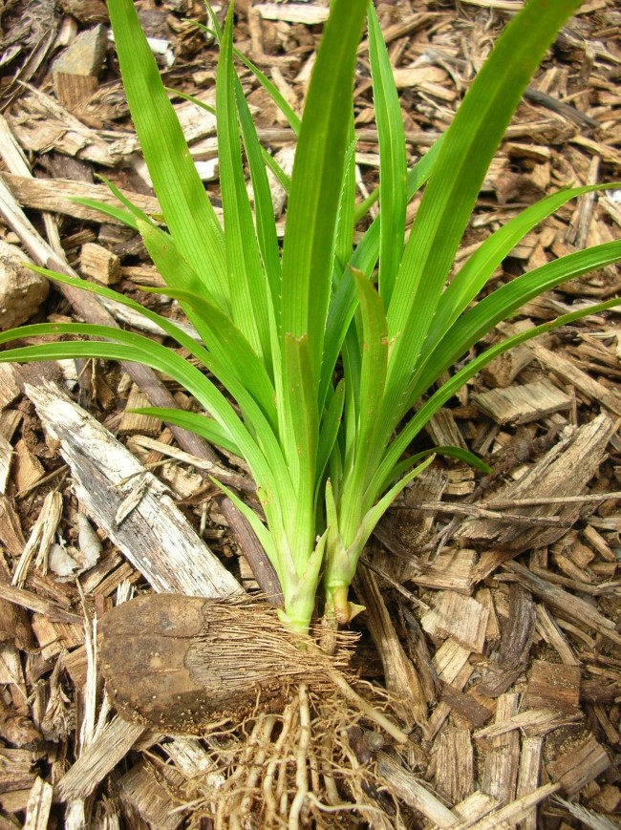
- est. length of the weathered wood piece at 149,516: 4.5 in
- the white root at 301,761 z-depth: 10.6 in
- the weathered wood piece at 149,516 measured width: 1.2 in
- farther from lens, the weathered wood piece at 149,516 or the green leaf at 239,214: The weathered wood piece
